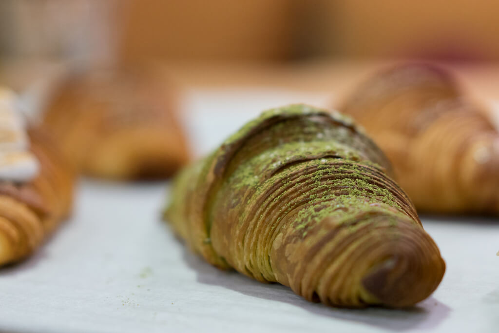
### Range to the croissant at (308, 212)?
Looks like 34.5 cm.

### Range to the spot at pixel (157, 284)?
Looks like 37.9 cm.

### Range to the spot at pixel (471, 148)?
Looks like 47.8 cm.

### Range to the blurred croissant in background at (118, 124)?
Looks like 64.9 cm.

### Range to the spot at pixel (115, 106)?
Looks like 67.2 cm.

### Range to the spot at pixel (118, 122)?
Looks like 65.1 cm.

